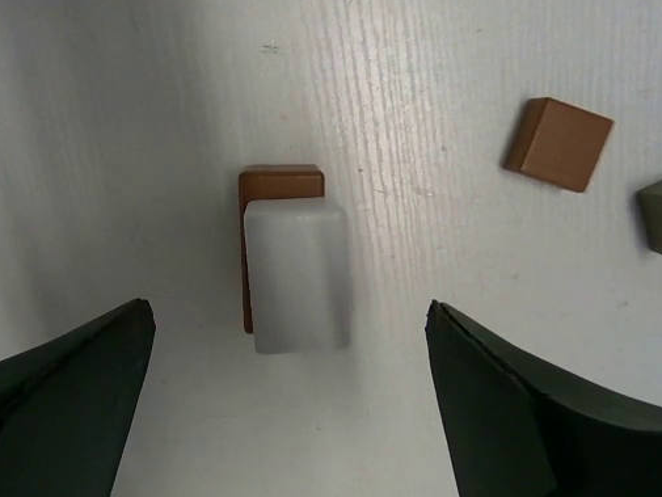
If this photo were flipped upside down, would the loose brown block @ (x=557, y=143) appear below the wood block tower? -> yes
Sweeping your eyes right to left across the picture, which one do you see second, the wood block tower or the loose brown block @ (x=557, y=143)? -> the wood block tower
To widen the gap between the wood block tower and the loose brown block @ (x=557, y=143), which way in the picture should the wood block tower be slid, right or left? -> left
